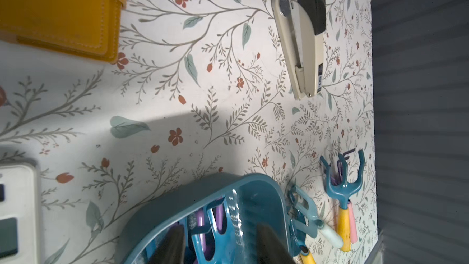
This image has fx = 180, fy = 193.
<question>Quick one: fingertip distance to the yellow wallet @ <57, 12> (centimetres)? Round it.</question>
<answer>16 cm</answer>
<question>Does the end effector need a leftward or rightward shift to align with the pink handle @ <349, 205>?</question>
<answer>Right</answer>
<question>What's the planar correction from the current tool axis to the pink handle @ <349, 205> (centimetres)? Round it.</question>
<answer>Right 28 cm and down 21 cm</answer>
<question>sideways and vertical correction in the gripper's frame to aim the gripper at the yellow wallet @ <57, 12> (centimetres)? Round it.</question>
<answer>Left 10 cm and up 10 cm</answer>
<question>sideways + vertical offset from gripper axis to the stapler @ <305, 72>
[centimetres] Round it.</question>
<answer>Right 13 cm and up 4 cm</answer>
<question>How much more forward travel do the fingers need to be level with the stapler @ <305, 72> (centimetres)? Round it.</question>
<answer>21 cm</answer>
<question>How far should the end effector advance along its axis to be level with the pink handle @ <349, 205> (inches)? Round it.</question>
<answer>8 in</answer>
